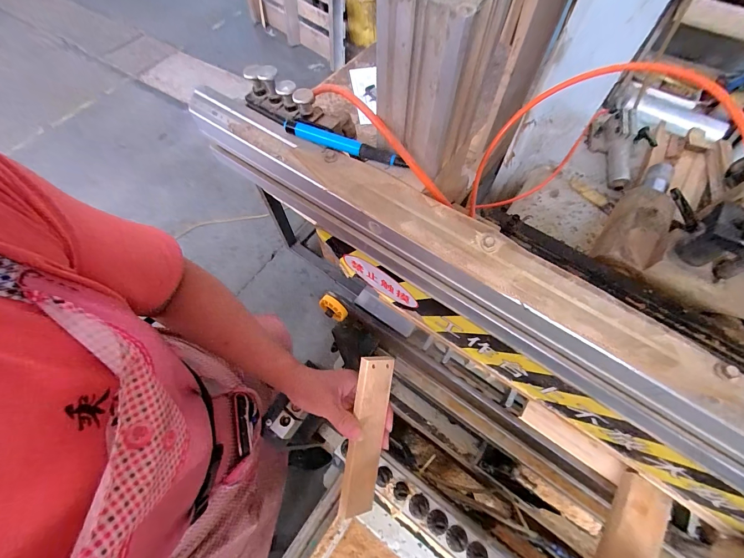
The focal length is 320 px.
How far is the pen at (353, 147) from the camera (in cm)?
29.2
